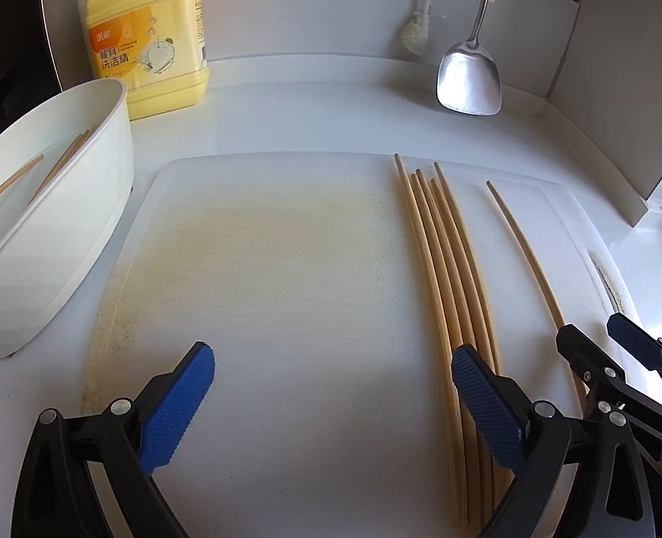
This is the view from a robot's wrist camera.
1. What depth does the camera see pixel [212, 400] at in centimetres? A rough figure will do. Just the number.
11
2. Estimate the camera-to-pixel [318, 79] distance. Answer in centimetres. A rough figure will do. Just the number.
34
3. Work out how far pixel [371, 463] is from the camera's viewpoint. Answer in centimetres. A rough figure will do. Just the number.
10
